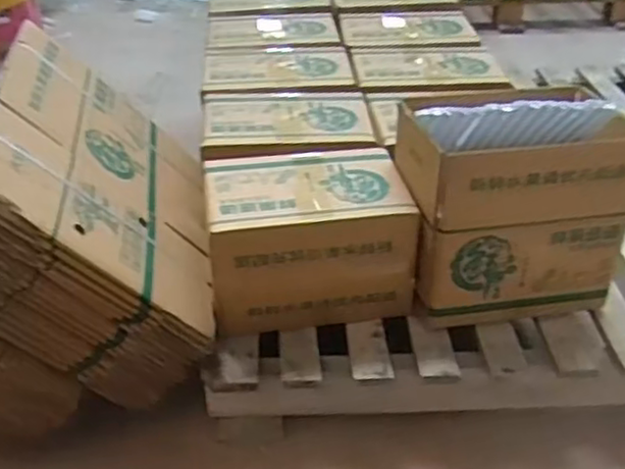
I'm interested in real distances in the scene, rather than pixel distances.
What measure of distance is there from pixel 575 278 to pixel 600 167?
18.0cm

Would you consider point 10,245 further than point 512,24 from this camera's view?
No

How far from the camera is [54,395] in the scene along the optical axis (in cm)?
98.9

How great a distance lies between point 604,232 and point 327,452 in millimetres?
513

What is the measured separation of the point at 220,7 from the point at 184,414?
1.064m

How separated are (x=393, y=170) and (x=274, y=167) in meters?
0.184

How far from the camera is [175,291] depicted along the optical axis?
1.009 meters

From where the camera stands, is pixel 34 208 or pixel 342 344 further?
pixel 342 344

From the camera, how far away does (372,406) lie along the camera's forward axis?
3.251ft

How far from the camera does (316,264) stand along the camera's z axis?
40.16 inches

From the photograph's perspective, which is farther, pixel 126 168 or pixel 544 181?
pixel 126 168

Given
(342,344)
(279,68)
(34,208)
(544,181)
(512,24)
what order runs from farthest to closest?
(512,24), (279,68), (342,344), (544,181), (34,208)

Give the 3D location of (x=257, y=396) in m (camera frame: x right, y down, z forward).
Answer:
(-0.079, 0.231, 1.003)

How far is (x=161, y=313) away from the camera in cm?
95.5

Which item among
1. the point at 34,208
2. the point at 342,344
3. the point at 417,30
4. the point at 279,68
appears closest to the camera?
the point at 34,208

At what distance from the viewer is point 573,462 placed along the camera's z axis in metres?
1.004

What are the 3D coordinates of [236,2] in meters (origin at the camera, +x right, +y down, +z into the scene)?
(-0.190, -0.576, 1.768)

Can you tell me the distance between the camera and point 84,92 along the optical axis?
1131mm

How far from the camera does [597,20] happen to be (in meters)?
2.461

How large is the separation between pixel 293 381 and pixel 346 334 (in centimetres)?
12.2

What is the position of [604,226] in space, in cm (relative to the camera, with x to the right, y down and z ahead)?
(41.8, -1.1, 101.1)

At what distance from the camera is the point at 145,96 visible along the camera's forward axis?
2003 mm

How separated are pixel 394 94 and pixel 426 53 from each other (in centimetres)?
21.8
